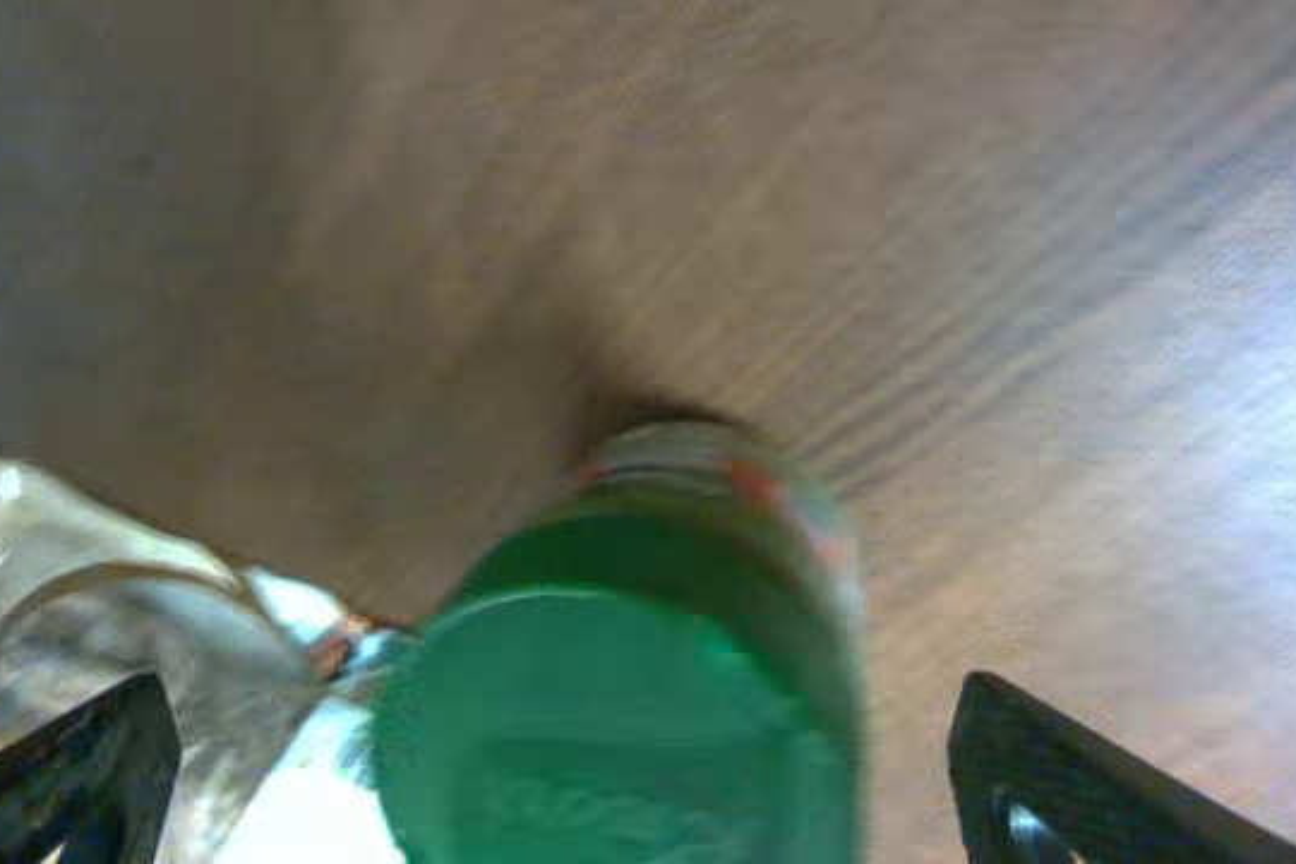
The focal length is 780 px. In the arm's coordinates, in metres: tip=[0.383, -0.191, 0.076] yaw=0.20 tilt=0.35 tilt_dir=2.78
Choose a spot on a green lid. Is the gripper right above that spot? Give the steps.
Green lid: pixel (618, 711)
Spot straight below the gripper: (570, 715)
Gap right in the image ≈ 0.007 m
Gap up in the image ≈ 0.004 m
Image right, in the arm's axes = (cos(yaw), sin(yaw)) = (cos(0.20), sin(0.20)) = (0.980, 0.199)
Image up, in the arm's axes = (-sin(yaw), cos(yaw)) = (-0.199, 0.980)
Move = gap right · image right + gap up · image up = 0.007 · (0.980, 0.199) + 0.004 · (-0.199, 0.980) = (0.006, 0.005) m
Target = tip + move = (0.383, -0.191) + (0.006, 0.005) = (0.389, -0.186) m
Distance to move = √(0.006² + 0.005²) = 0.008 m
Lined up (within 0.02 m)? 0.008 < 0.02, so yes
